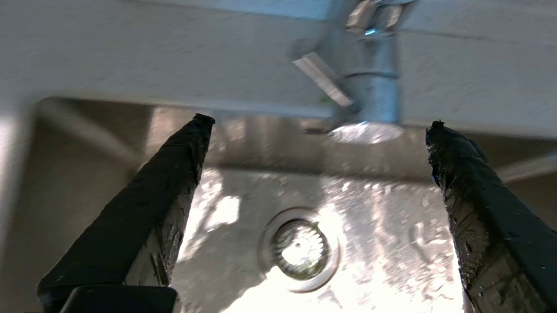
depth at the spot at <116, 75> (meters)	0.273
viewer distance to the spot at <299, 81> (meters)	0.282
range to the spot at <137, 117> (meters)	0.303
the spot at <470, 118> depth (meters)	0.289
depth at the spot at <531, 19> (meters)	0.280
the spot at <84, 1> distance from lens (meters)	0.281
